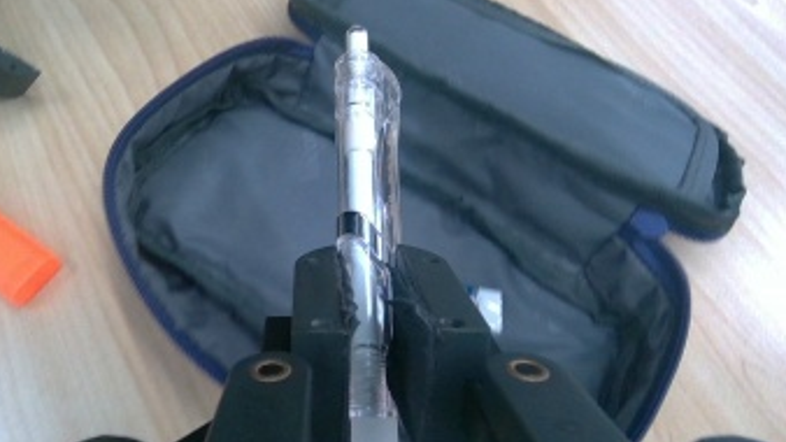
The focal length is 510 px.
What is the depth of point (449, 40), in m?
0.232
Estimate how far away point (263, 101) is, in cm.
23.9
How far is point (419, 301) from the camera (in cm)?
8.1
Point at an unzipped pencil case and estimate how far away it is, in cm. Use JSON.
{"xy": [480, 201], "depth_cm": 22.5}
